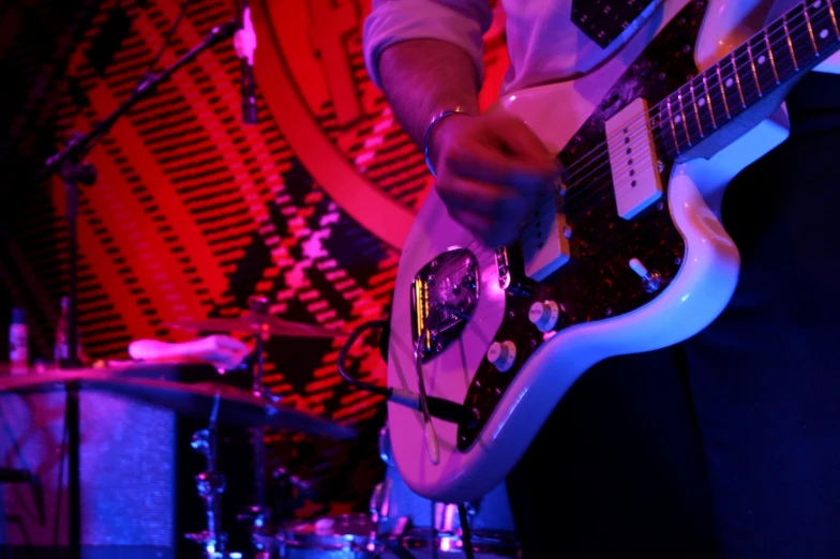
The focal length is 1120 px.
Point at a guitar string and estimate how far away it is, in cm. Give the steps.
Location: (657, 135)
Opposite edges: (445, 276), (830, 0)
Size in the image = √((830 − 445)² + (276 − 0)²) = 474 px
True size ≈ 41.3 cm
Distance = focal length × true size / size in the image = 1120 × 41.3 / 474 = 97.6 cm
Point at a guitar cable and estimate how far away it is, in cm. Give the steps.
Location: (401, 394)
Opposite edges: (342, 346), (470, 425)
Size in the image = √((470 − 342)² + (425 − 346)²) = 150 px
True size ≈ 14.3 cm
Distance = focal length × true size / size in the image = 1120 × 14.3 / 150 = 106.8 cm
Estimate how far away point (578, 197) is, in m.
0.983
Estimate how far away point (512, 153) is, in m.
0.971
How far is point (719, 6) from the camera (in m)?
0.891
